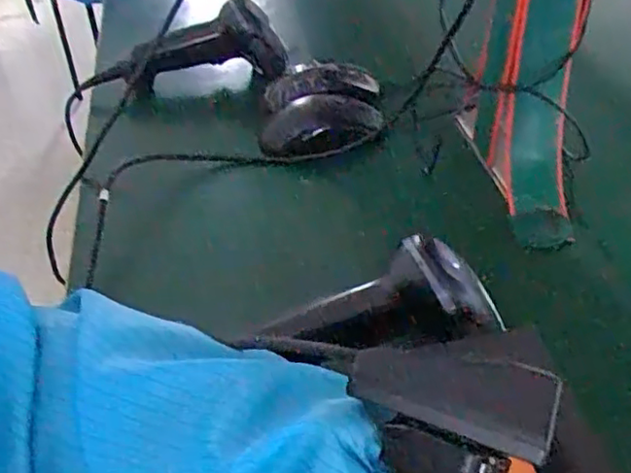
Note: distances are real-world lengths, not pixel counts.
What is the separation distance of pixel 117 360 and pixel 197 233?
0.403 m

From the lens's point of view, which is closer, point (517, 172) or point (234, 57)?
point (517, 172)

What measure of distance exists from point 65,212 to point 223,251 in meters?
0.164

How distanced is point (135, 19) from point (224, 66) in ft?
1.764

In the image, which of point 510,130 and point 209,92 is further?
point 209,92

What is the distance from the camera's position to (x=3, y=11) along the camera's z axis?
2.334m

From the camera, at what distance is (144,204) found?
2.058 feet

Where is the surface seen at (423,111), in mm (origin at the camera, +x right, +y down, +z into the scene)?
(96, -112, 572)

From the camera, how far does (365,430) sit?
0.234m

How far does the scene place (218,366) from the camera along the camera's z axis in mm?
258

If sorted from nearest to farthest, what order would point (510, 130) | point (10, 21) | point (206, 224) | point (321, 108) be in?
point (510, 130)
point (321, 108)
point (206, 224)
point (10, 21)

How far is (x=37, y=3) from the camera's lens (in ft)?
5.795

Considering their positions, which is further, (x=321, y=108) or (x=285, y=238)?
(x=285, y=238)

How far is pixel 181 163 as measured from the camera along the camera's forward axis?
0.571 m

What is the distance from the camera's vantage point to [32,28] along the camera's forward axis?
2.197 metres

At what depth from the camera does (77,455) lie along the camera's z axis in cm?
26.0

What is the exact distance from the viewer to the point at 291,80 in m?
0.608

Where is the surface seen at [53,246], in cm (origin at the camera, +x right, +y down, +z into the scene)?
(-25.2, 0.9, 61.3)

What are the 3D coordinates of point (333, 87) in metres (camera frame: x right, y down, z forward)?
(0.017, -0.137, 0.589)

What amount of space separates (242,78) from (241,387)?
1.606ft

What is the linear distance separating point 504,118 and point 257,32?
0.277 meters

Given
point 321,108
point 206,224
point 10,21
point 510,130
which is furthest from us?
point 10,21

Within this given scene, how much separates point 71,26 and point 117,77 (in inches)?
54.10
